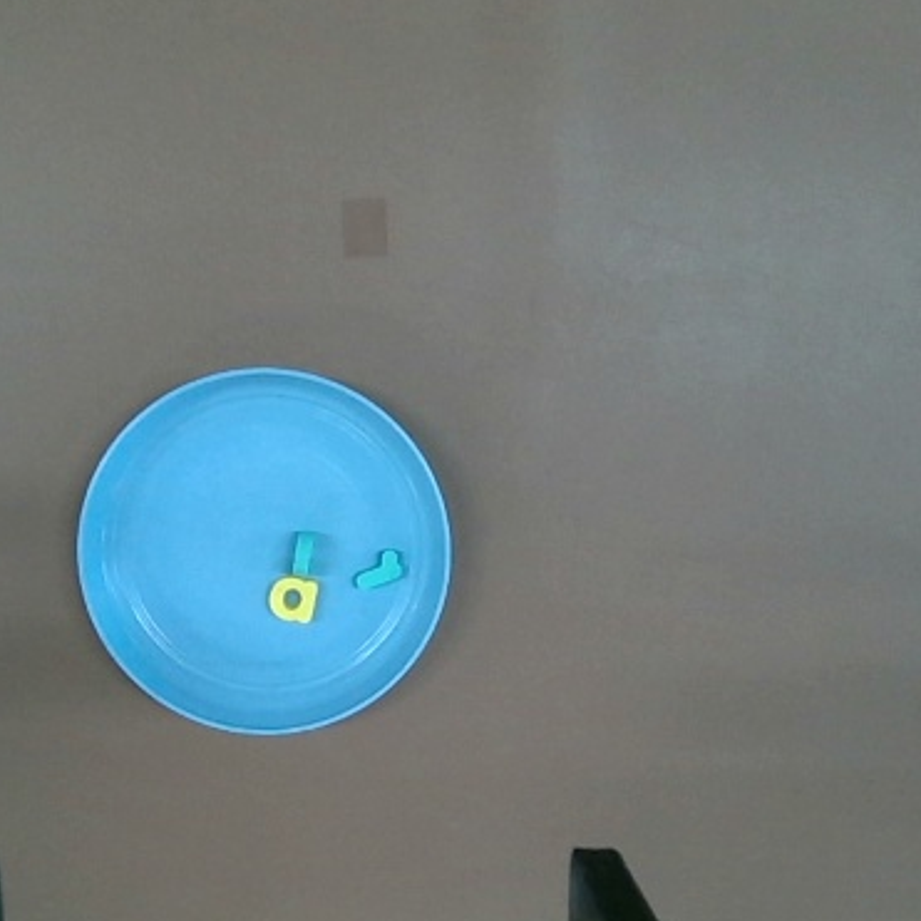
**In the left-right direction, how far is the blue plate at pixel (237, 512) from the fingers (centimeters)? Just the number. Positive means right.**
-5.3

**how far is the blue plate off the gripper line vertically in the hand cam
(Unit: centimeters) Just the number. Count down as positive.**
-3.0

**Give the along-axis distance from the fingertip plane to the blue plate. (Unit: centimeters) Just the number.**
36.6

